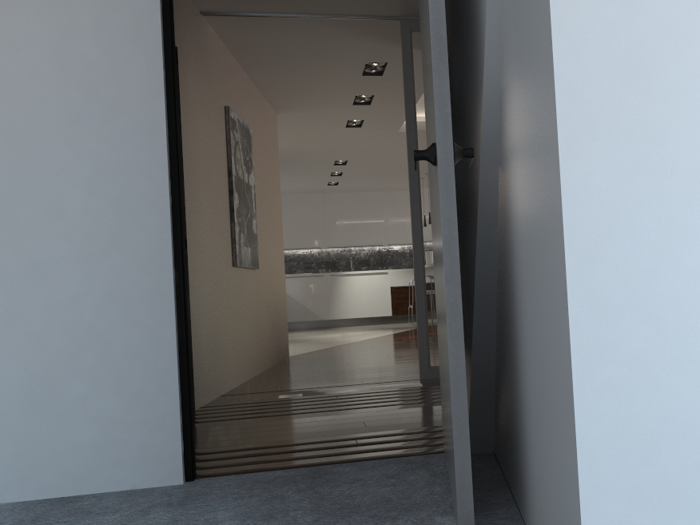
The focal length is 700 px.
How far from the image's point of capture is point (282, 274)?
7.20m

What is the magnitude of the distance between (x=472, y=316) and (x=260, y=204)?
4330mm

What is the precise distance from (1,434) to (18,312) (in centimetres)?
40

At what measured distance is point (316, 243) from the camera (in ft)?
43.4

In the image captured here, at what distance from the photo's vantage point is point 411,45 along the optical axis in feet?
16.0

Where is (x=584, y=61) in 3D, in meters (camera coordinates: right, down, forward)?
(0.38, -0.33, 1.11)

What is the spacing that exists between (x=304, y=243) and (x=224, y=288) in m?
8.28

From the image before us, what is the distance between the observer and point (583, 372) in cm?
109

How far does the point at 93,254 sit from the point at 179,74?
80.4 inches

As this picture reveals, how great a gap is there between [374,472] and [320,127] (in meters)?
6.08

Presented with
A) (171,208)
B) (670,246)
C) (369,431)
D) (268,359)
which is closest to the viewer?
(670,246)

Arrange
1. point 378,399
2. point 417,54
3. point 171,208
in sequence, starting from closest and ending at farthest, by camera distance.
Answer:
point 171,208, point 378,399, point 417,54

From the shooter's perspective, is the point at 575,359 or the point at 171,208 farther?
the point at 171,208

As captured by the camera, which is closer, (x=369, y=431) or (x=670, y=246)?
(x=670, y=246)

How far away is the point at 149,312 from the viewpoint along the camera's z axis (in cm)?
250

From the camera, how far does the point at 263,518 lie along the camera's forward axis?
6.62ft

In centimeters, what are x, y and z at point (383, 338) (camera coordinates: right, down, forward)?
(45, 99, 918)

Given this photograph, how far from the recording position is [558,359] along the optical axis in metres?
1.19

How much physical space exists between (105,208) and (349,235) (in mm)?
10802

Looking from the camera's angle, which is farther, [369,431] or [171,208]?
[369,431]

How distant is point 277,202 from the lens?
7167mm

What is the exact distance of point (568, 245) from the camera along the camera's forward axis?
110 cm

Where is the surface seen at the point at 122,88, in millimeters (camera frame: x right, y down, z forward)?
(-768, -594, 2527)
